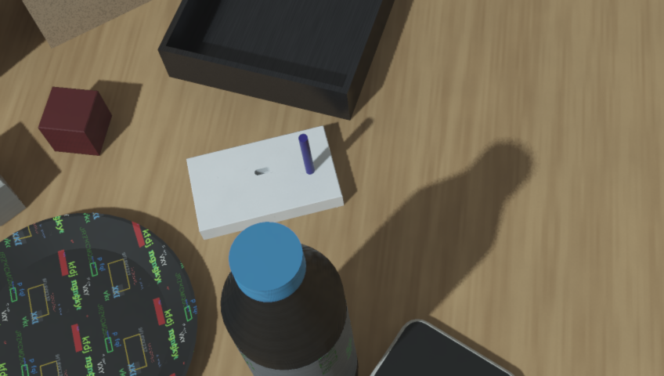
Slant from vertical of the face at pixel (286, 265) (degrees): 90
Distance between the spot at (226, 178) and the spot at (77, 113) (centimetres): 10
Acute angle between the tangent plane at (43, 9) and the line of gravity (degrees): 0
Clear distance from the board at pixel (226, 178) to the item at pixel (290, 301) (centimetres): 7
